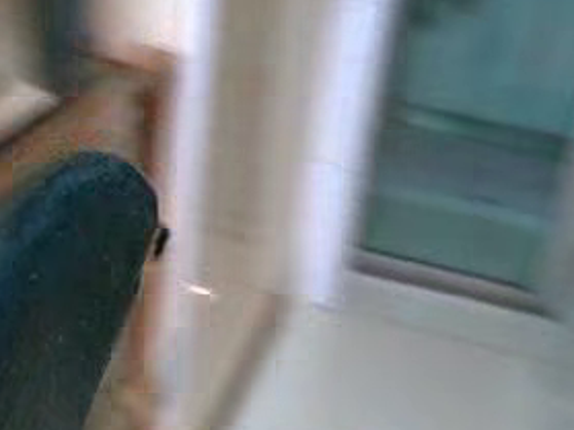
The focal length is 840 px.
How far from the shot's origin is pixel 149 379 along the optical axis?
89.2cm

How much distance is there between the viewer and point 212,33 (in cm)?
75.1

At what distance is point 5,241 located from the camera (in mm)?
76

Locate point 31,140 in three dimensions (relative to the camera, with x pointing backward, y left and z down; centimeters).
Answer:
(-55.8, 16.8, -5.0)

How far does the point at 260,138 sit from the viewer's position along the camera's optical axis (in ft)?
3.189

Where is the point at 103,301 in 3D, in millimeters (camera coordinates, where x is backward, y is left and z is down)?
(-94, 20, 9)

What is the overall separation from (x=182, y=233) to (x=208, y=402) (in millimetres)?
290

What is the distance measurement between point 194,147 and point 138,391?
0.272 metres

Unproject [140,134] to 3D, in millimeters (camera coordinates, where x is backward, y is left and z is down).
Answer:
(-762, 132, -74)

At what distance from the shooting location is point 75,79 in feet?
1.998

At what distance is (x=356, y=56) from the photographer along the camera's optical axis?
1.206 m

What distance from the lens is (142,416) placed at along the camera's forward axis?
2.975 ft

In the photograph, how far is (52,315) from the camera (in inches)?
3.09

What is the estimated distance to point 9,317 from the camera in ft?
0.228
